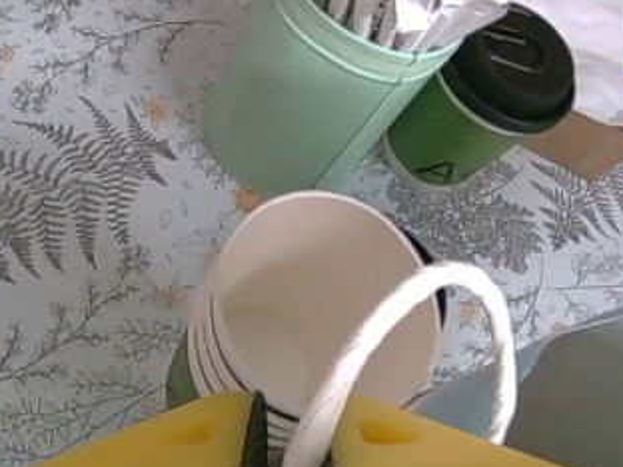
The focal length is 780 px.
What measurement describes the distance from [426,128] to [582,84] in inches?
5.87

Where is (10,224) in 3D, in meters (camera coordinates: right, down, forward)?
(-0.164, -0.005, 0.418)

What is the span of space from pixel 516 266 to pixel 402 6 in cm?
27.4

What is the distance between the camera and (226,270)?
0.992 feet

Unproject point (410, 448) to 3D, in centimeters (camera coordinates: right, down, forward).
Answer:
(0.9, 2.1, 7.8)

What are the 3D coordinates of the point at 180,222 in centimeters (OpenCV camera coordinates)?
(-7.7, -0.7, 45.5)

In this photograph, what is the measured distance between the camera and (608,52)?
0.596m

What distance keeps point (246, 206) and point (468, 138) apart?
0.138 m

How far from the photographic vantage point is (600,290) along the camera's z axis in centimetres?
54.8

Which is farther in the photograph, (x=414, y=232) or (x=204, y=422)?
(x=414, y=232)

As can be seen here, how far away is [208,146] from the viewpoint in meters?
0.481

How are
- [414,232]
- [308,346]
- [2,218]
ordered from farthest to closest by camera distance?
[414,232]
[2,218]
[308,346]

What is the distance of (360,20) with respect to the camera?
0.342 meters

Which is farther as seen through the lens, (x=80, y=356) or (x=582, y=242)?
(x=582, y=242)

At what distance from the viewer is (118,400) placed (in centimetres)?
40.3

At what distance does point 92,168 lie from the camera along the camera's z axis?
0.449m

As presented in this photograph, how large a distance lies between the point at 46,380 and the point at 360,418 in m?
0.342

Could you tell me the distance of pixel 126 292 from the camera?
426mm

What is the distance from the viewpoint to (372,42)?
1.157 ft

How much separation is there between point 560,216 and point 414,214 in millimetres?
118

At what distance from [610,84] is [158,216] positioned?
33.9 centimetres

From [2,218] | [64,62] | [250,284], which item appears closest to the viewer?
[250,284]

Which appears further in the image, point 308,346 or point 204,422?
point 308,346
